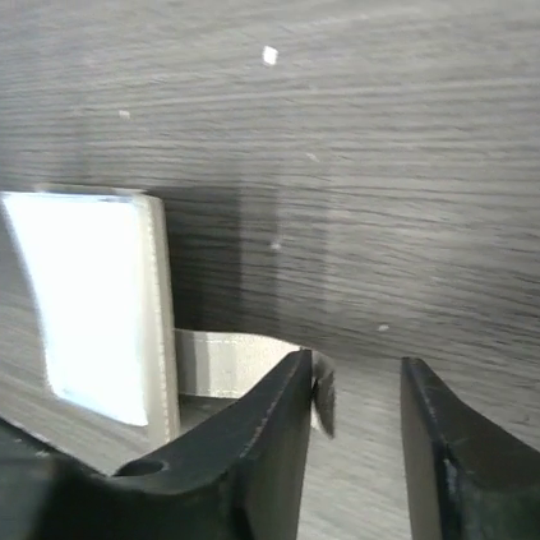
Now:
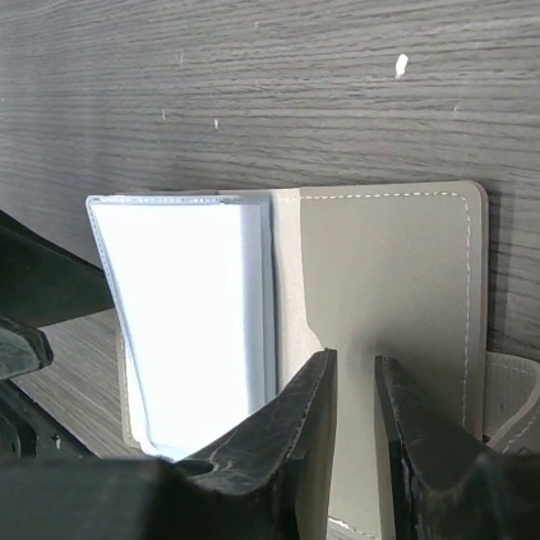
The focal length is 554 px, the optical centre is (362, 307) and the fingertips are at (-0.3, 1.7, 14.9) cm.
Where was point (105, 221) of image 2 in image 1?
[17, 216]
